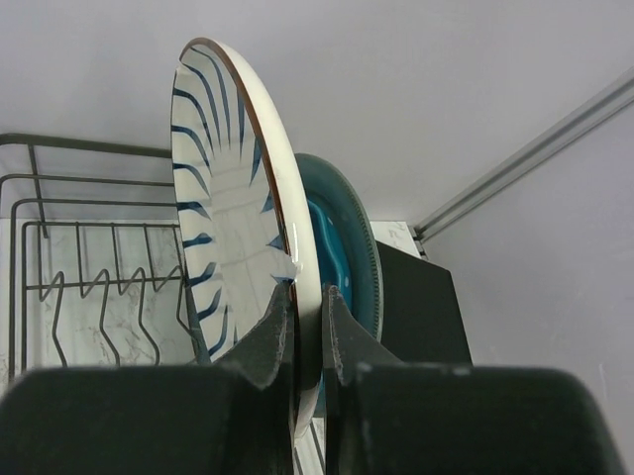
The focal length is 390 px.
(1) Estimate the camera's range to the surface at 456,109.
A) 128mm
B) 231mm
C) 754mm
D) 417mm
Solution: D) 417mm
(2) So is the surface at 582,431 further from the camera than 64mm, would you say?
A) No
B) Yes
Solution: A) No
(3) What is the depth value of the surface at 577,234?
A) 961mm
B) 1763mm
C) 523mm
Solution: C) 523mm
